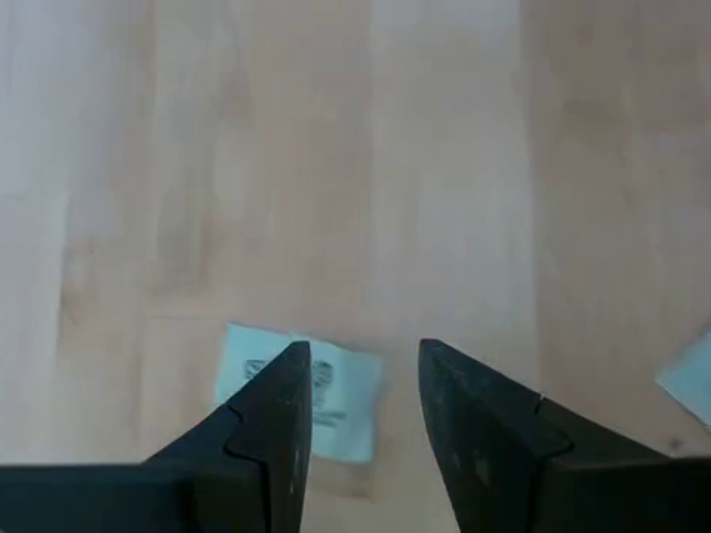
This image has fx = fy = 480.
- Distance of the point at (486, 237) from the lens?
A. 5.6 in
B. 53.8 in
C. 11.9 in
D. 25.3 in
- A.
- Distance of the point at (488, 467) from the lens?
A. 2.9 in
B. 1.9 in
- A.
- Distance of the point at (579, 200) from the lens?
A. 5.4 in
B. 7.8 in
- A.
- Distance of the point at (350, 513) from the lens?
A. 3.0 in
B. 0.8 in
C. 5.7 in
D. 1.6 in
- C.
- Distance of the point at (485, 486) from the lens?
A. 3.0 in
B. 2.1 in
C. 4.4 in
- A.
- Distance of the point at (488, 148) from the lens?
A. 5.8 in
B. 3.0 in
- A.
